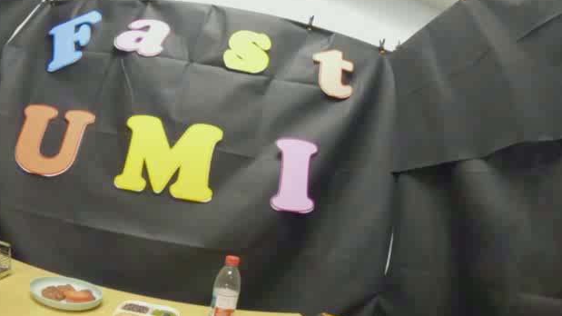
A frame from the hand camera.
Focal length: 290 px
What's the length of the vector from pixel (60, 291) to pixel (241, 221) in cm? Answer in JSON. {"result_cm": 66.4}
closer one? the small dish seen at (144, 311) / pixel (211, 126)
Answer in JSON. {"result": "small dish seen at (144, 311)"}
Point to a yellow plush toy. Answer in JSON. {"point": null}
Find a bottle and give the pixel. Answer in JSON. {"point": [223, 296]}
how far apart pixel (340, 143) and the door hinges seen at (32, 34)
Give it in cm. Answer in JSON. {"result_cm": null}
